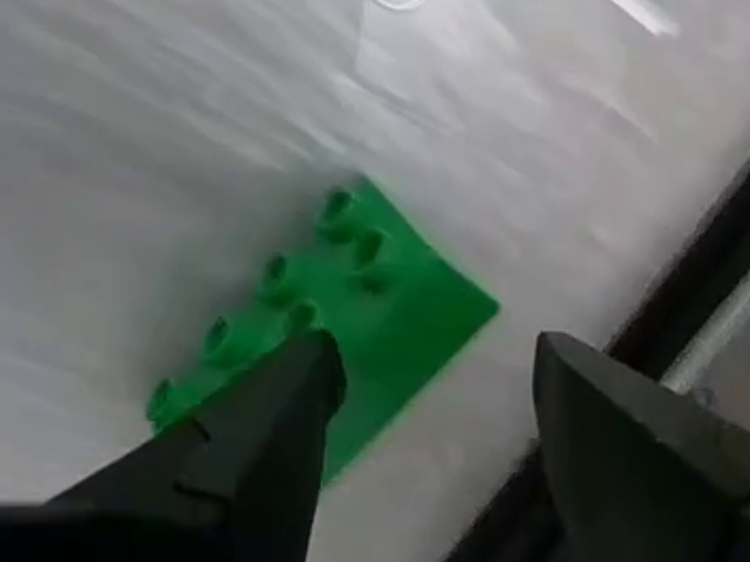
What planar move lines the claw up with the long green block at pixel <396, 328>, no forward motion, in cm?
0.7 to the left, then 0.5 up
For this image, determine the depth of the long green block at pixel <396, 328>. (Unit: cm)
10.9
